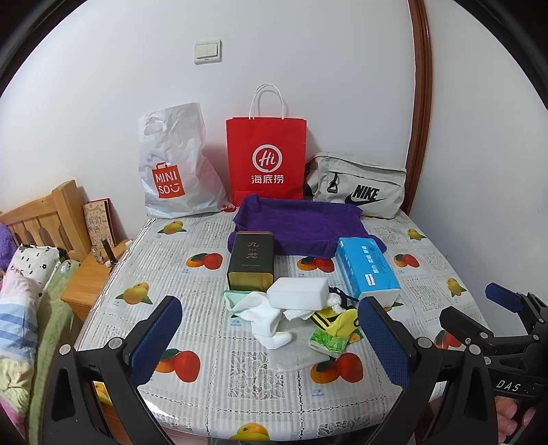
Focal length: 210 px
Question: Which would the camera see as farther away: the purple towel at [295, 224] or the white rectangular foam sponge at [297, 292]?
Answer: Measured from the camera, the farther of the purple towel at [295, 224] and the white rectangular foam sponge at [297, 292] is the purple towel.

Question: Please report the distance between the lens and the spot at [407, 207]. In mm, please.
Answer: From the look of it, the spot at [407, 207] is 796 mm from the camera.

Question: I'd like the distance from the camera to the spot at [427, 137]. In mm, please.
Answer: The distance from the camera to the spot at [427, 137] is 603 mm.

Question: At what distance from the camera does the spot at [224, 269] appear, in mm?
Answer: The camera depth at the spot at [224, 269] is 433 mm.

